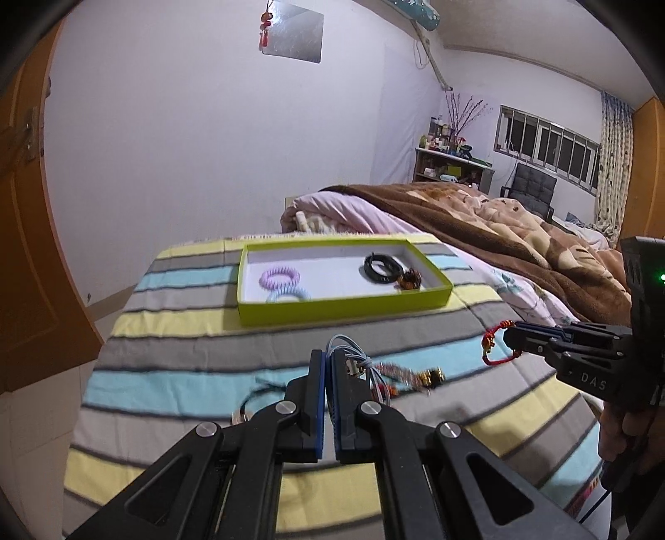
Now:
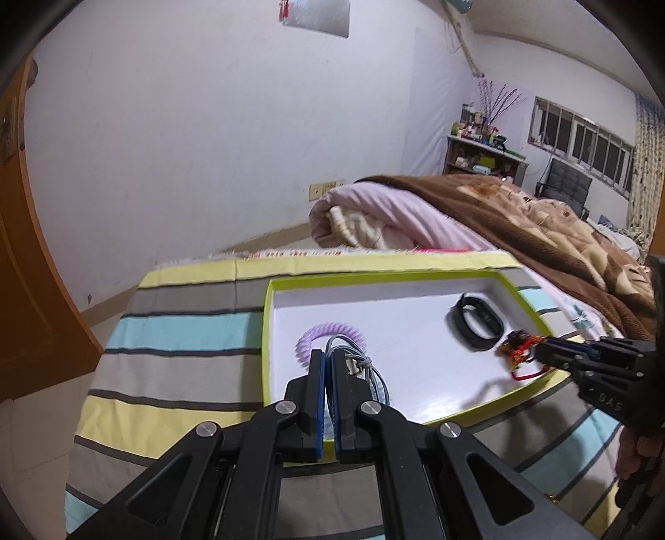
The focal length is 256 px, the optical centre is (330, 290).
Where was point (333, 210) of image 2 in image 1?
[298, 214]
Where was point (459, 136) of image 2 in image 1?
[427, 148]
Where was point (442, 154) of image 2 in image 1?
[411, 165]
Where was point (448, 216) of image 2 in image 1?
[389, 213]
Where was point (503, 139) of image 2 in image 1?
[469, 148]
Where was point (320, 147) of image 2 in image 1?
[294, 162]
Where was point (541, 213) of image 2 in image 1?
[490, 210]
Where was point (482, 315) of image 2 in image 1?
[386, 265]
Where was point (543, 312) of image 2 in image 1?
[451, 269]
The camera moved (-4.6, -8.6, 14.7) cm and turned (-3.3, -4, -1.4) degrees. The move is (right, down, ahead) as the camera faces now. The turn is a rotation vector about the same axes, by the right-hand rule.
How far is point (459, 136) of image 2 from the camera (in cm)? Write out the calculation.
Same point in image 1: (427, 148)
Lens distortion: too large to triangulate
Depth by eye ~ 183.1 cm
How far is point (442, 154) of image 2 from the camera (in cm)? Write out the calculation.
Same point in image 1: (411, 165)
Lens distortion: too large to triangulate
Depth by eye ~ 195.2 cm
